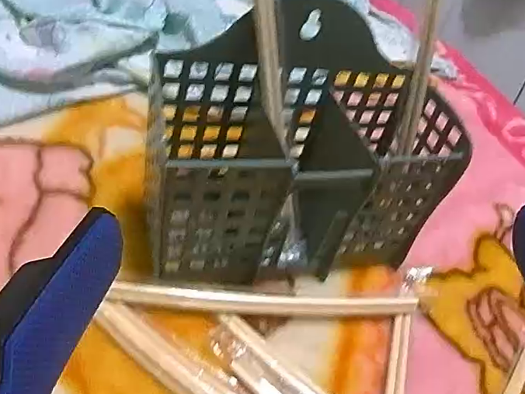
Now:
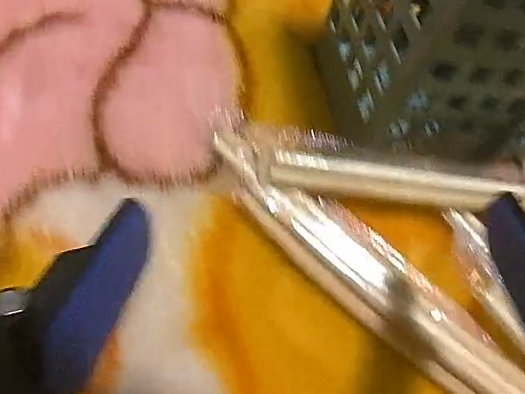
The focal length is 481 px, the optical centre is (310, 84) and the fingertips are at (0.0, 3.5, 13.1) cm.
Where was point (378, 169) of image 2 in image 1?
[172, 290]
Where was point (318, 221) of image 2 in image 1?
[132, 322]
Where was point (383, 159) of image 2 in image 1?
[171, 284]
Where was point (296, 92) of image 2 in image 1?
[128, 245]
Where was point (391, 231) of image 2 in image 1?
[177, 327]
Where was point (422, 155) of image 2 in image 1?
[202, 280]
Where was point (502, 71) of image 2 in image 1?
[221, 230]
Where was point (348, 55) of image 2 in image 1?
[150, 222]
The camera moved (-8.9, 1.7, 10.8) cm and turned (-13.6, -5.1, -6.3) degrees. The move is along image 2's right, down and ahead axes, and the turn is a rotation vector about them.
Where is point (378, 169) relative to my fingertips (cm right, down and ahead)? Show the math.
Same point in image 1: (172, 290)
Lens distortion: too large to triangulate
Estimated depth: about 15.6 cm
Right of the camera = (x - centre x) * depth / focal length = (378 - 310) * 15.6 / 481 = 2.2 cm
Down from the camera = (y - centre y) * depth / focal length = (169 - 84) * 15.6 / 481 = 2.8 cm
From the fingertips = (right, down, depth) - fingertips = (2.2, 2.8, 15.6) - (0.0, 3.5, 13.1) = (2.2, -0.7, 2.5) cm
Between the fingers? no
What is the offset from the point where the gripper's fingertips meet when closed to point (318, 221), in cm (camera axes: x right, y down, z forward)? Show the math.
Same point in image 1: (132, 322)
Lens distortion: too large to triangulate
Estimated depth: about 14.6 cm
Right of the camera = (x - centre x) * depth / focal length = (318 - 310) * 14.6 / 481 = 0.2 cm
Down from the camera = (y - centre y) * depth / focal length = (221 - 84) * 14.6 / 481 = 4.2 cm
From the fingertips = (right, down, depth) - fingertips = (0.2, 4.2, 14.6) - (0.0, 3.5, 13.1) = (0.2, 0.7, 1.5) cm
Between the fingers? maybe
